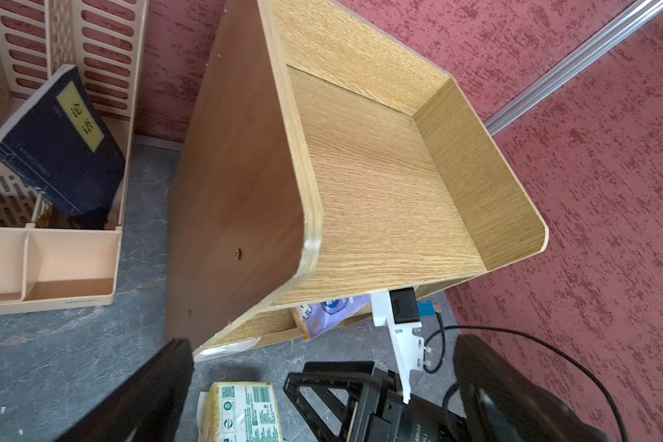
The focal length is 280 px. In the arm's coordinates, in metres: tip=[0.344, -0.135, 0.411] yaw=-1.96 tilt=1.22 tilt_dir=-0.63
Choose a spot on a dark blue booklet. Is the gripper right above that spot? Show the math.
Dark blue booklet: pixel (54, 143)
Going straight down, the gripper lands at: (156, 412)
Error right in the image ≈ -0.207 m
Error up in the image ≈ 0.228 m
Image right, in the arm's axes = (cos(yaw), sin(yaw)) = (cos(-1.96), sin(-1.96)) = (-0.379, -0.925)
Image up, in the arm's axes = (-sin(yaw), cos(yaw)) = (0.925, -0.379)
Move = error right × image right + error up × image up = -0.207 × (-0.379, -0.925) + 0.228 × (0.925, -0.379) = (0.289, 0.105) m
Target = tip + move = (0.344, -0.135) + (0.289, 0.105) = (0.633, -0.030) m
Distance to move = √(0.289² + 0.105²) = 0.307 m
Lined up (within 0.02 m)? 0.307 ≥ 0.02, so no
